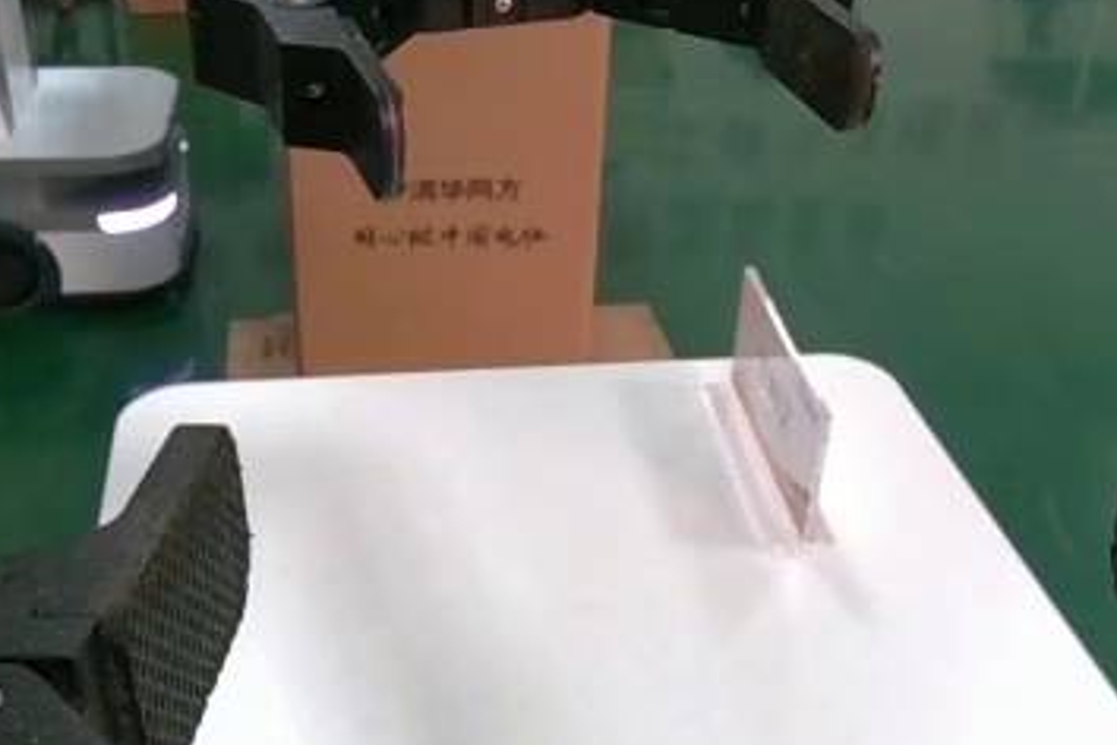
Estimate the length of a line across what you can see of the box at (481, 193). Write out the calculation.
True span: about 37.2 cm
Edge pixels: (292, 203), (600, 188)
Span in the image = sqrt((600 - 292)^2 + (203 - 188)^2) = 308 px
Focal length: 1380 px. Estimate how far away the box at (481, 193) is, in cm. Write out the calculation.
Depth = focal length * true span / span in the image = 1380 * 37.2 / 308 = 166.7 cm
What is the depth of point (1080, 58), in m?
3.543
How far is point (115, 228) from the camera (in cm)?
238.5
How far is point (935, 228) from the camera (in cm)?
276.7
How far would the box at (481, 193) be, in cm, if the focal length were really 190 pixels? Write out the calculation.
Depth = focal length * true span / span in the image = 190 * 37.2 / 308 = 22.9 cm
